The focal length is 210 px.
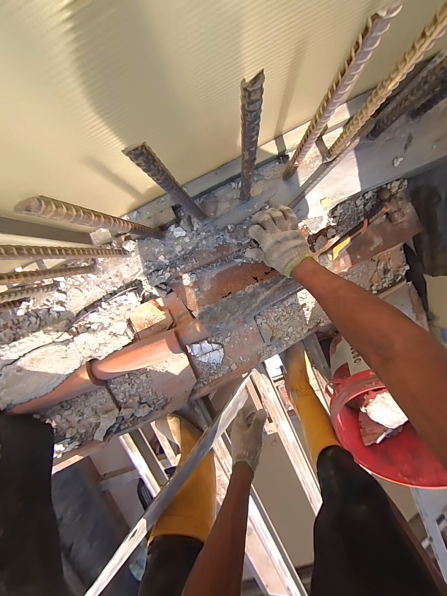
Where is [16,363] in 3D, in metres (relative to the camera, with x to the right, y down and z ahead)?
(-0.462, 0.147, 0.464)

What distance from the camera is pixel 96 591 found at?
372 mm

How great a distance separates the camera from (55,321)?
537 millimetres

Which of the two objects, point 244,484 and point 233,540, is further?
point 244,484

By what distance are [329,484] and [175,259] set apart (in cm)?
67.3

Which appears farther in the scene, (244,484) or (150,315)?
(150,315)

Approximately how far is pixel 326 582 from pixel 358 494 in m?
0.163

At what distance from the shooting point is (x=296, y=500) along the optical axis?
870 mm

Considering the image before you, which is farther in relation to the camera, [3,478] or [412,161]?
[412,161]

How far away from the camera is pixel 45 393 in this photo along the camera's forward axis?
0.477 m

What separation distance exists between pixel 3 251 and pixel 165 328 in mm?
379

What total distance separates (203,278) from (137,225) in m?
0.253

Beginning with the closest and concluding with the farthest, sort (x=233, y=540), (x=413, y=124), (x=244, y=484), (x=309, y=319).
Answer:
1. (x=233, y=540)
2. (x=244, y=484)
3. (x=413, y=124)
4. (x=309, y=319)

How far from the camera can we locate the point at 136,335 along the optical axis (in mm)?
559

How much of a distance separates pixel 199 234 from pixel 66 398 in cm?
51.5

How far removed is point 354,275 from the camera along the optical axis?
723 mm

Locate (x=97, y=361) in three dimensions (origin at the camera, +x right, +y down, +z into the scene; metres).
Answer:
(-0.314, 0.160, 0.518)

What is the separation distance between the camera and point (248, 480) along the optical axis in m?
0.406

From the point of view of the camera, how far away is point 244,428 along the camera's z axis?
490 mm

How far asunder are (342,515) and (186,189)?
2.600ft

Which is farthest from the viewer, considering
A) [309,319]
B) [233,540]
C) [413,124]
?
[309,319]

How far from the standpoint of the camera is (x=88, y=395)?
52.2 cm

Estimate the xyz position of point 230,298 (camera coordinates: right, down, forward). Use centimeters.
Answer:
(2.1, 0.2, 58.7)
